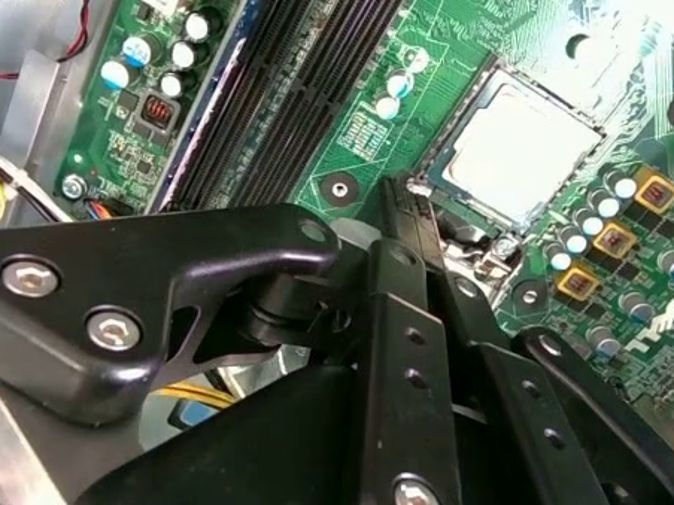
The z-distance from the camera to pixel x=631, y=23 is 16.0 centimeters.
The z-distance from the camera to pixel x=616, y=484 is 10.2 centimeters.
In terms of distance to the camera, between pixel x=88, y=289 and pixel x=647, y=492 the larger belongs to pixel x=647, y=492.
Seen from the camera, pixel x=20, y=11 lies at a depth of 18.1 centimeters.
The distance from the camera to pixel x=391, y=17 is 16.2 centimeters.
